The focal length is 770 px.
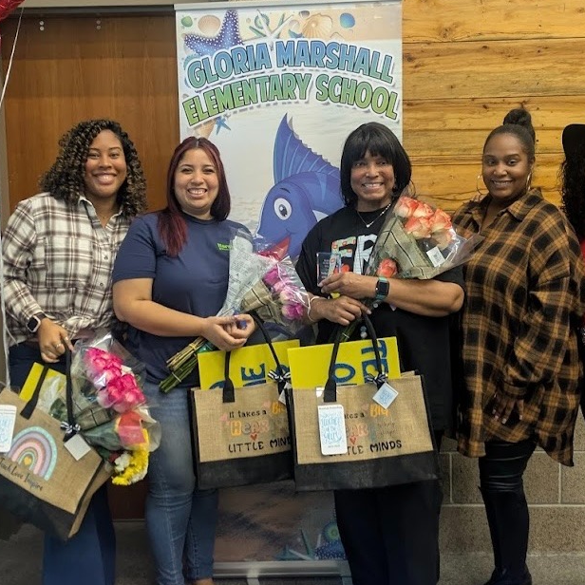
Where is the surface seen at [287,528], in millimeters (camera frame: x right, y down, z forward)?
(-21, 874, 2955)

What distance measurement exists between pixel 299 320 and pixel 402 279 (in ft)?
1.13

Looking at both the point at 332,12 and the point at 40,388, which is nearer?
the point at 40,388

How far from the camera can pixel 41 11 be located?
3.26m

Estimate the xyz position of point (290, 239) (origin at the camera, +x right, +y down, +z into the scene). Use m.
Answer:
(-0.01, -0.20, 2.86)

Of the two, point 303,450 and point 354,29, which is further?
point 354,29

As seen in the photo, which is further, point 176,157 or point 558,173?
point 558,173

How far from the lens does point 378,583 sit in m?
2.57

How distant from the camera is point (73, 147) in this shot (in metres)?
2.46

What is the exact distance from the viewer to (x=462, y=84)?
320 centimetres

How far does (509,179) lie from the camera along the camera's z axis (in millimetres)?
2415

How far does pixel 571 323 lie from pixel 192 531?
1437 mm

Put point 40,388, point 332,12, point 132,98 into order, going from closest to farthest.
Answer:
point 40,388
point 332,12
point 132,98

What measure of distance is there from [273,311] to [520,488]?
103 cm

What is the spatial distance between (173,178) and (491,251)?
3.33 feet

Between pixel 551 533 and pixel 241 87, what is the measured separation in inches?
83.8

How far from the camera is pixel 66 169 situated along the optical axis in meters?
2.47

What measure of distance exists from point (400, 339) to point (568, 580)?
1.36 meters

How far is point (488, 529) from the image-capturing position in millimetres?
3217

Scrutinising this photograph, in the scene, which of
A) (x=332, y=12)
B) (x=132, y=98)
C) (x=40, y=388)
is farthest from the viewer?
(x=132, y=98)

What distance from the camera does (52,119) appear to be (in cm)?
339

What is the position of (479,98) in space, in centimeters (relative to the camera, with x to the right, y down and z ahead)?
(78, -81, 321)

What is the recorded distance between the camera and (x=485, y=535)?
3208 millimetres
